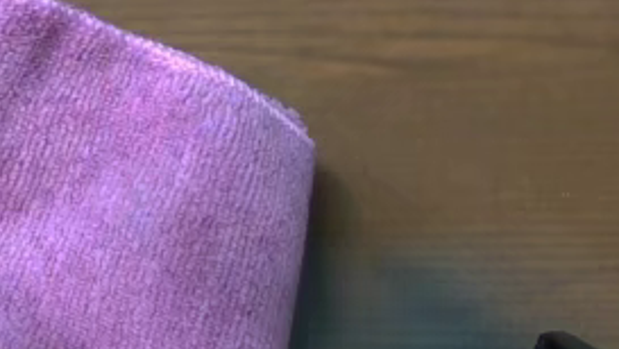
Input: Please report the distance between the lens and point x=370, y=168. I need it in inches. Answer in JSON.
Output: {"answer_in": 11.3}
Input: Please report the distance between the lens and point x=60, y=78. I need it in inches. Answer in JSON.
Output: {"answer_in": 6.5}
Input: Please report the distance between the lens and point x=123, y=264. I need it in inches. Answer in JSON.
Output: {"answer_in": 6.6}
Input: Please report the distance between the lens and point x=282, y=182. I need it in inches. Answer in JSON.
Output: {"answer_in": 7.5}
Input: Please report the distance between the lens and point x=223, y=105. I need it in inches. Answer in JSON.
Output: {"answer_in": 7.1}
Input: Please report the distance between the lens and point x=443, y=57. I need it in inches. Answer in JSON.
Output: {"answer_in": 12.7}
